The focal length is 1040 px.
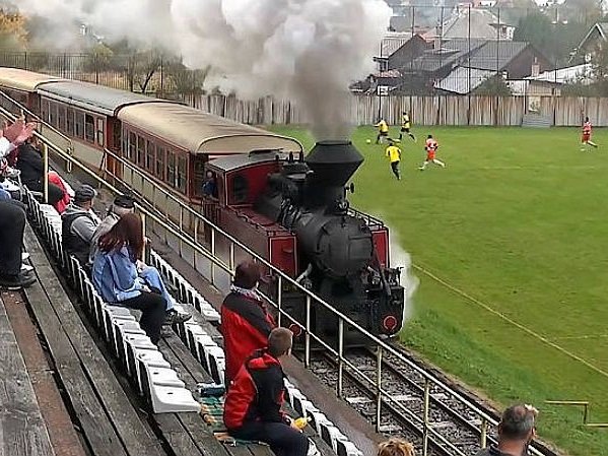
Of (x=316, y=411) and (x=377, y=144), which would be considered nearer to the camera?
(x=316, y=411)

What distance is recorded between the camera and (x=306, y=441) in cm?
631

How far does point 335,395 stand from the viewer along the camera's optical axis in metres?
10.5

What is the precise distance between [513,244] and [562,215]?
4.57 meters

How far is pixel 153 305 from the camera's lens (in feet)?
25.8

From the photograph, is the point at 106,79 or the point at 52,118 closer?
the point at 52,118

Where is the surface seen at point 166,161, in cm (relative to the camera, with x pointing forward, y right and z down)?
(1833, -242, -116)

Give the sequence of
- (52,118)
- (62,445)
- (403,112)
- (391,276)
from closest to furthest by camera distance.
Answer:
(62,445), (391,276), (52,118), (403,112)

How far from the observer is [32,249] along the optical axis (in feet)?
33.5

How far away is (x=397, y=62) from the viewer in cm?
7600

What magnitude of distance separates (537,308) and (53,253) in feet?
31.1

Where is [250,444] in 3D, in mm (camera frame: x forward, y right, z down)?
(6324, -327, 1316)

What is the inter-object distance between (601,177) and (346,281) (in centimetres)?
2313

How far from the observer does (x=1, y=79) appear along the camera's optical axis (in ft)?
105

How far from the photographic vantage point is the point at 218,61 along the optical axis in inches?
747

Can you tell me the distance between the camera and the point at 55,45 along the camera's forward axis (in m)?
40.6

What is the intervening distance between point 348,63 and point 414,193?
1502cm

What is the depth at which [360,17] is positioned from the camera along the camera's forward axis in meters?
15.5

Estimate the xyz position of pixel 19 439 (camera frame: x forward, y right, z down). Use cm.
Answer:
(519, -142, 105)

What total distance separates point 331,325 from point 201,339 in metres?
5.59

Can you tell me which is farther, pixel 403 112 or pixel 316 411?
pixel 403 112

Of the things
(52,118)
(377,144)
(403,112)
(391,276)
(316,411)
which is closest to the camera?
(316,411)

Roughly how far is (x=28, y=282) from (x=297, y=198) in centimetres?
654
